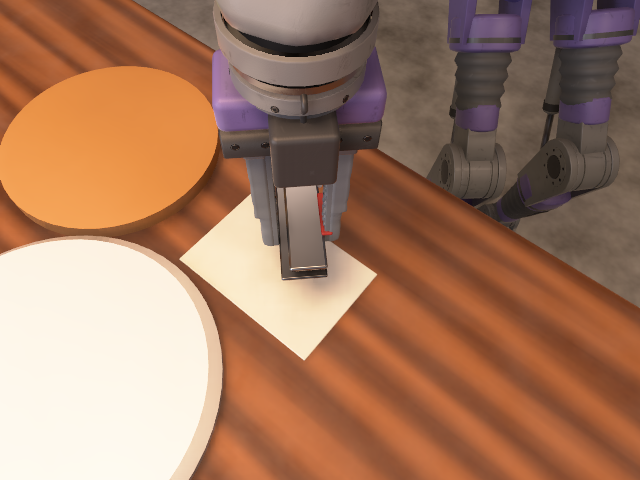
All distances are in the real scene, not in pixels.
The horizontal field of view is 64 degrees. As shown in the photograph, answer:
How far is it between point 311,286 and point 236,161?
0.142m

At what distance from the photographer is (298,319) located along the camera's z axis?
38.0 cm

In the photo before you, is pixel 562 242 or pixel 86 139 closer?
pixel 86 139

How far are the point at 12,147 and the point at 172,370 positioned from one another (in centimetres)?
25.4

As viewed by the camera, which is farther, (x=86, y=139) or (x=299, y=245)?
(x=86, y=139)

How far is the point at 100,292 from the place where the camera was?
1.227 feet

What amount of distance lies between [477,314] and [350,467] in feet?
0.481

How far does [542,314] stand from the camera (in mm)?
388

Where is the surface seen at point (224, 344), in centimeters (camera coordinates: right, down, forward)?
(-7.0, 7.6, 37.0)

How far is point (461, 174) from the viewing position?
0.849m

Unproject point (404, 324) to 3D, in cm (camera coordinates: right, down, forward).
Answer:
(6.3, 6.3, 38.1)

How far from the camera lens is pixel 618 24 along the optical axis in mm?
775

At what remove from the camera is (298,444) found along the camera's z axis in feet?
1.104

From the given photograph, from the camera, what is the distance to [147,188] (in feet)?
1.380

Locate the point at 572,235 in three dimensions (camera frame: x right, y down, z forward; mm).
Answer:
(647, -12, 1303)

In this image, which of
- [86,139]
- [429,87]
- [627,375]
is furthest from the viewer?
[429,87]

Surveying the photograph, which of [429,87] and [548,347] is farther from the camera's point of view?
[429,87]

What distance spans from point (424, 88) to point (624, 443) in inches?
53.95

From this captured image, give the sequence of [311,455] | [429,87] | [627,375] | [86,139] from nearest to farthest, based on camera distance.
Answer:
[311,455] → [627,375] → [86,139] → [429,87]

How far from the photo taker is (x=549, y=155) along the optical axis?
36.02 inches

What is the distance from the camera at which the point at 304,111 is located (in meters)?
0.215

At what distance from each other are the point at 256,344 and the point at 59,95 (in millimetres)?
305

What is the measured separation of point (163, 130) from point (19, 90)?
167 millimetres
